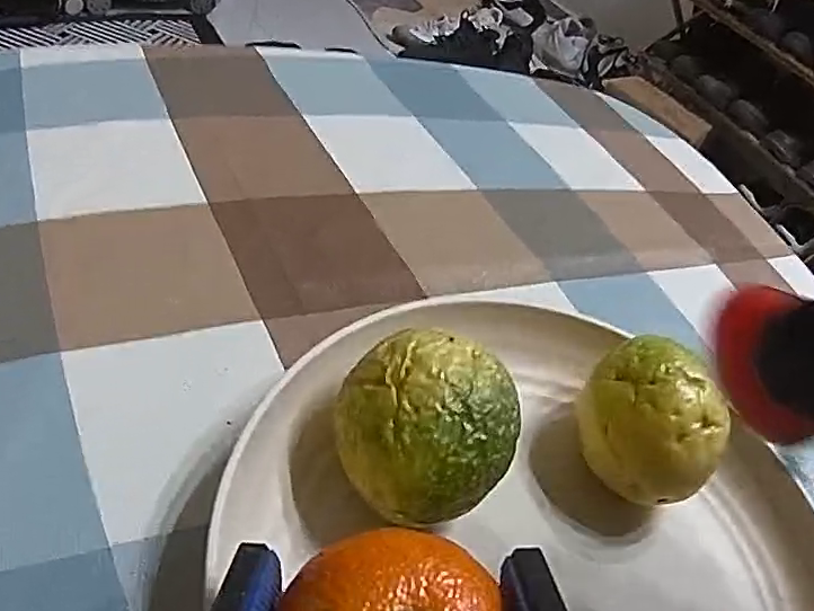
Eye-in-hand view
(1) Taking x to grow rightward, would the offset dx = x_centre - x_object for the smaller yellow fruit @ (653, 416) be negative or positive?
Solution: negative
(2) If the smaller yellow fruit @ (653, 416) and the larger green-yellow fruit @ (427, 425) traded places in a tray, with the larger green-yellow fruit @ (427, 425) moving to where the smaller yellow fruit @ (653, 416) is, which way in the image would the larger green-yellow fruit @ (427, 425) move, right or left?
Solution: right
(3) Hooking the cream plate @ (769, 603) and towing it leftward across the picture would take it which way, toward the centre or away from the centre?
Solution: toward the centre
